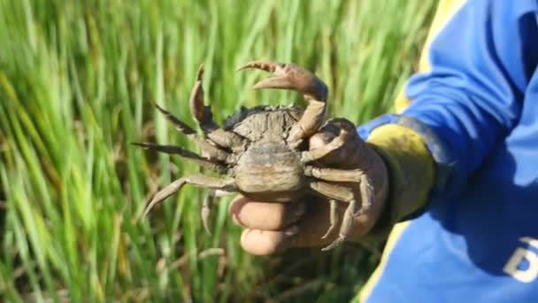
the jacket cuff at (403,167) real-world length:
0.087m
range the jacket cuff at (403,167) to the crab at (271,150):
0.136m
